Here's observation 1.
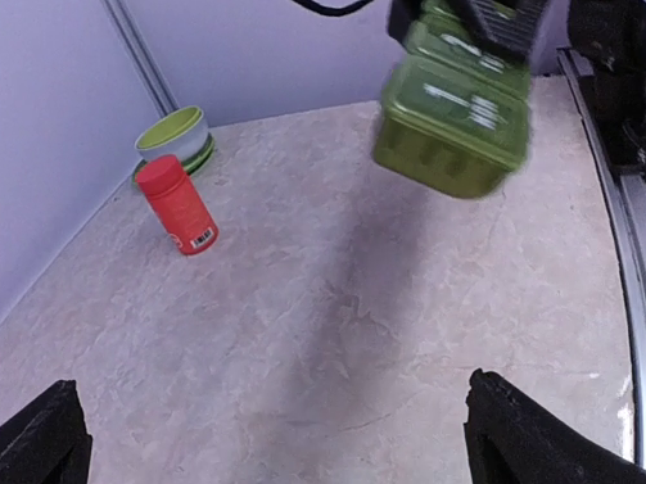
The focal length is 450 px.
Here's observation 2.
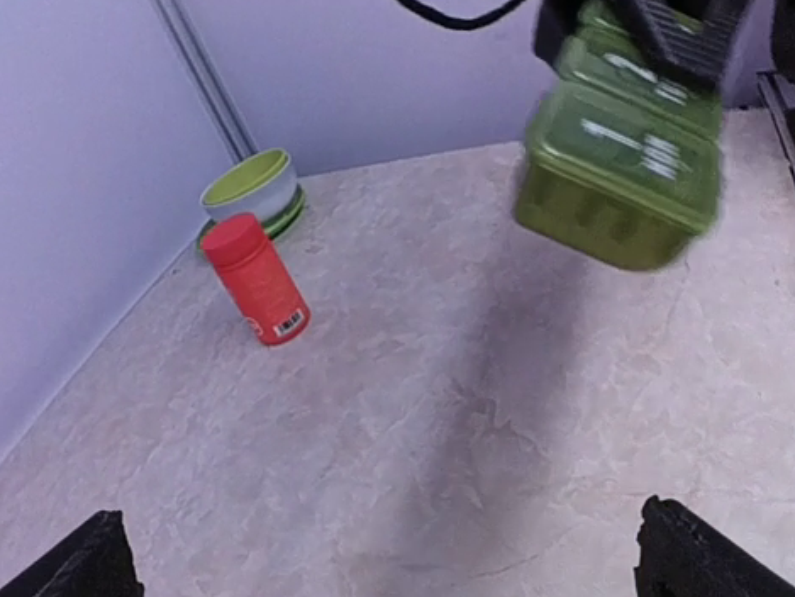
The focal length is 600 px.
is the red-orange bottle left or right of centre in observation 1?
left
